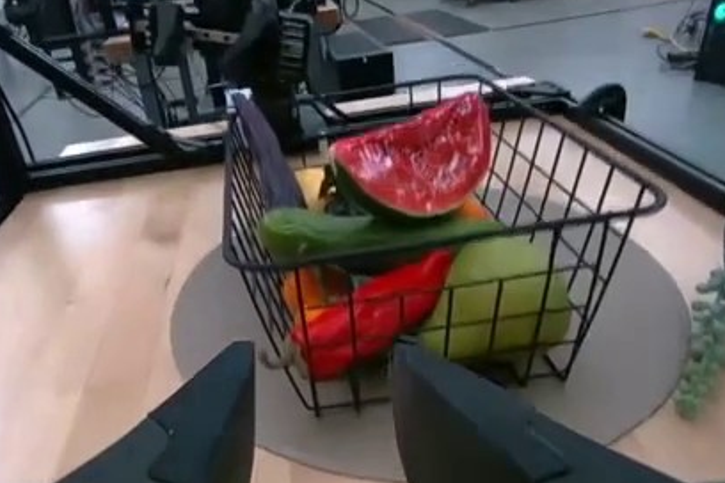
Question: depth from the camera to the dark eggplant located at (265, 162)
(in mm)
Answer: 485

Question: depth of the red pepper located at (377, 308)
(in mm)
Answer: 355

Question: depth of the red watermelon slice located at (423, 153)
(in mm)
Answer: 389

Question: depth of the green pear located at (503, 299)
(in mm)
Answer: 334

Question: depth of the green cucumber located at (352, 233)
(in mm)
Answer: 391

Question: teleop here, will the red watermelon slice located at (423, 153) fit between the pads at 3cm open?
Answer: no

